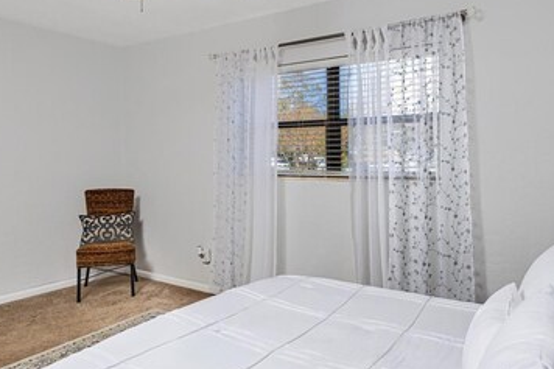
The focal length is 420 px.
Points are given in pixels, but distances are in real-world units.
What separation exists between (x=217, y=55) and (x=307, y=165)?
4.43 feet

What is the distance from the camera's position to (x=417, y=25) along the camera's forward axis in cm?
304

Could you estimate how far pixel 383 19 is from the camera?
10.5ft

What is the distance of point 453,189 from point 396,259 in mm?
611

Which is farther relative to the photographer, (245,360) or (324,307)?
(324,307)

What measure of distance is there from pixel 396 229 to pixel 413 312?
1206mm

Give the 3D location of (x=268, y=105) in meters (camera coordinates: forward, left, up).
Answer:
(3.65, 0.10, 0.69)

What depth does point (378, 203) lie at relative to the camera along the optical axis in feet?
10.4

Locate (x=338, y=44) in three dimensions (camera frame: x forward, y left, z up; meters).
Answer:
(3.39, -0.46, 1.10)

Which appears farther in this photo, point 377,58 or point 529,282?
point 377,58

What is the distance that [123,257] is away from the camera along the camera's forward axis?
12.1 feet

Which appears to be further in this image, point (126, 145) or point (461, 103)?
point (126, 145)

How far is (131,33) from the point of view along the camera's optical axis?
4.05 meters

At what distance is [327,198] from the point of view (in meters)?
3.49

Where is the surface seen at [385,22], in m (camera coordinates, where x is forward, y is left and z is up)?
(3.19, -0.76, 1.18)

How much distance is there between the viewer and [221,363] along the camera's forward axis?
1.36 meters

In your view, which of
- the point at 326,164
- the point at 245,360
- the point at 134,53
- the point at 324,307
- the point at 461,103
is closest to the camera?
the point at 245,360

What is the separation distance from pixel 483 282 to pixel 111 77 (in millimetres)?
3982

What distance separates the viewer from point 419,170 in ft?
9.96

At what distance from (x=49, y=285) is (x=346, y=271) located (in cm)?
285

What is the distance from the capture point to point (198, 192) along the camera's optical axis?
13.5 ft

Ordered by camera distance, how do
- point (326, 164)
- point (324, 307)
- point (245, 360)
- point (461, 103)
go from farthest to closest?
1. point (326, 164)
2. point (461, 103)
3. point (324, 307)
4. point (245, 360)

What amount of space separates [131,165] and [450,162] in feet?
10.5
